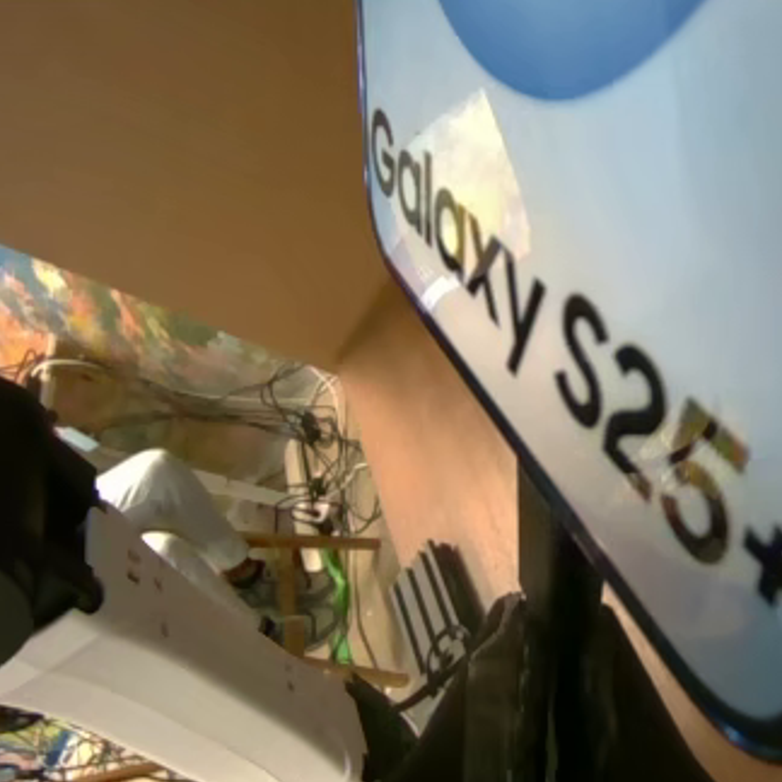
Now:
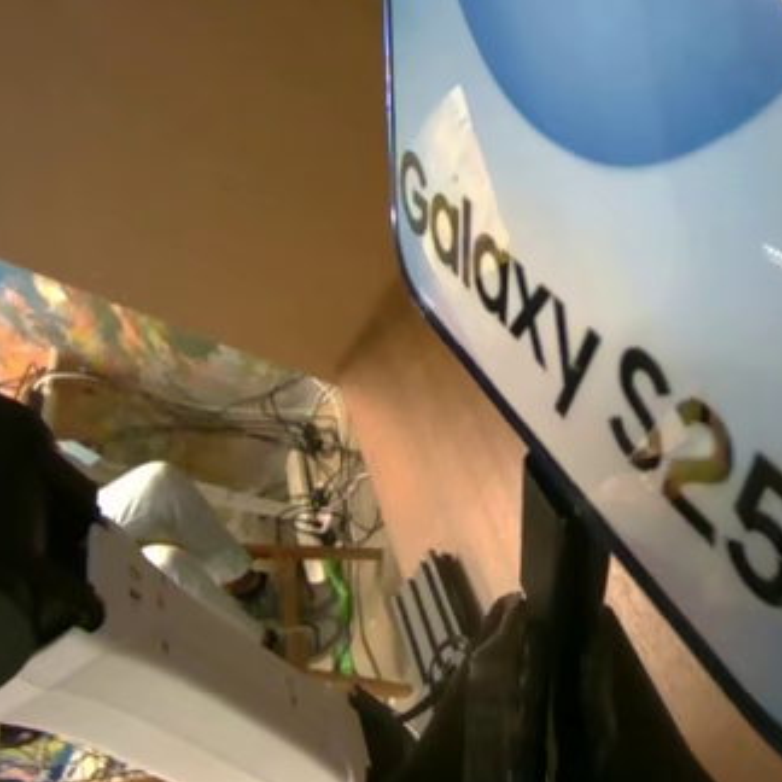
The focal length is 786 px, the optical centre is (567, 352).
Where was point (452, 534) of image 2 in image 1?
[450, 524]
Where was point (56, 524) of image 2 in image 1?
[55, 507]
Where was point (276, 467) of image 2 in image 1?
[274, 456]
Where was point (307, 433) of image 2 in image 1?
[306, 422]
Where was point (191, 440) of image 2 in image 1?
[190, 428]
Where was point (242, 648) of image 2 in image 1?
[240, 634]
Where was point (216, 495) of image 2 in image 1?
[214, 484]
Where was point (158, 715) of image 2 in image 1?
[154, 702]
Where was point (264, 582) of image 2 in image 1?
[261, 571]
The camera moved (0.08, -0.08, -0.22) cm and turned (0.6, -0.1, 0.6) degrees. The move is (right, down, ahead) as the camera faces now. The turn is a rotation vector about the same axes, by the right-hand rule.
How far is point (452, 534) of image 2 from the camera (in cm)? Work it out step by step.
Same point in image 1: (450, 524)
Lens distortion: small
Without the rotation = (450, 524) rotated by (-0.6, 0.1, -0.6) degrees = (453, 534)
Disparity in x = 453 - 452 = 1 px, too small to triangulate
Depth: about 65.1 cm
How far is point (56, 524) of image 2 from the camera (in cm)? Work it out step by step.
Same point in image 1: (55, 507)
Lens distortion: small
Without the rotation = (55, 507) rotated by (-0.6, 0.1, -0.6) degrees = (58, 521)
Disparity in y = 521 - 524 = -3 px, too small to triangulate
Depth: about 29.3 cm
